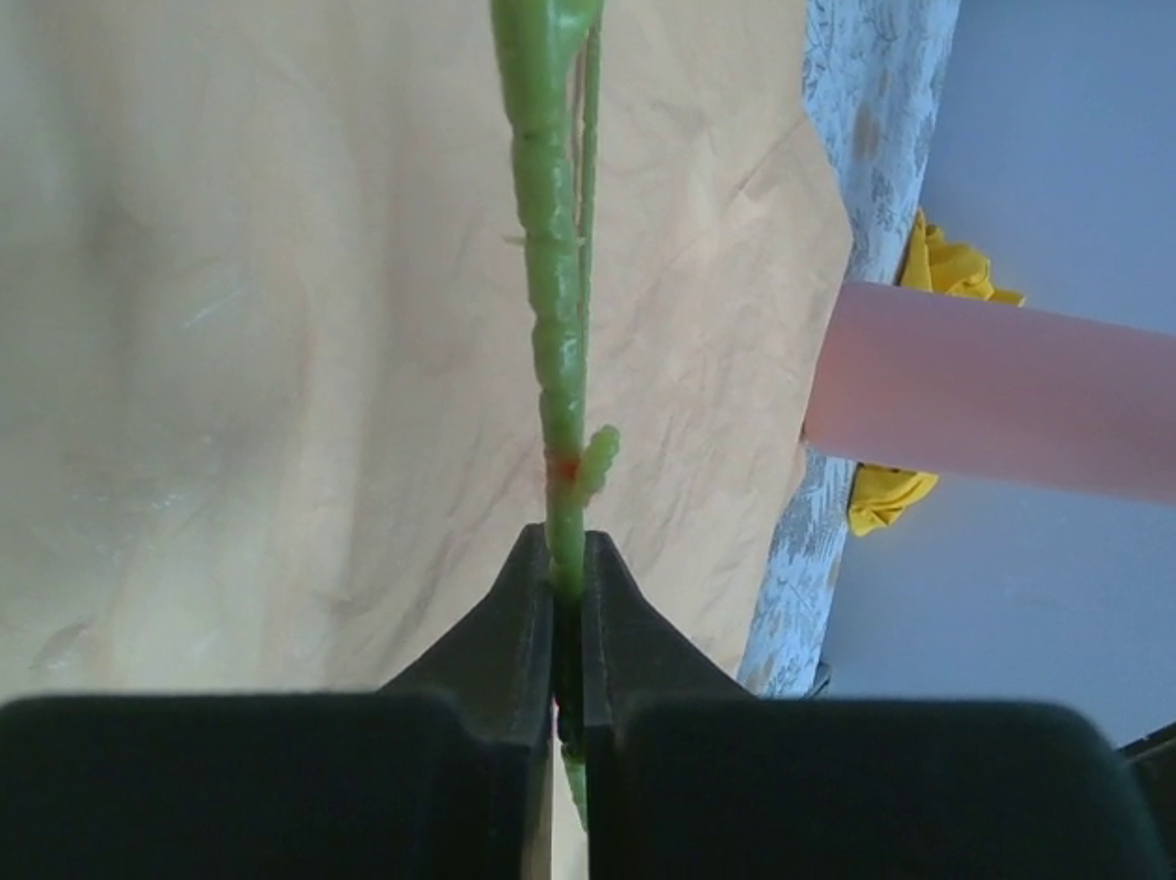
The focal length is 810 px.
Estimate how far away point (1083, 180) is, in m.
0.749
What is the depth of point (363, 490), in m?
0.205
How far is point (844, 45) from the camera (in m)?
0.479
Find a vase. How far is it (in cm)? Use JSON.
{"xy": [975, 389], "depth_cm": 48.1}
